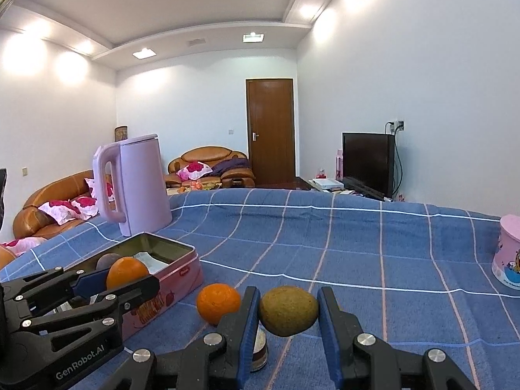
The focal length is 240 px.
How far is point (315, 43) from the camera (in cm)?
264.4
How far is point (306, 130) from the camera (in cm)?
376.9
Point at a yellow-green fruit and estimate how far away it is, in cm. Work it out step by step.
Location: (288, 310)
Edges: (280, 286), (296, 333)
Size in pixels = √((296 − 280)² + (333 − 286)²) = 50 px
True size ≈ 2.4 cm
Depth = focal length × true size / size in pixels = 240 × 2.4 / 50 = 11.5 cm
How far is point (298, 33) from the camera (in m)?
2.955
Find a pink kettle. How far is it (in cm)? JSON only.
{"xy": [142, 199], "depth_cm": 44.4}
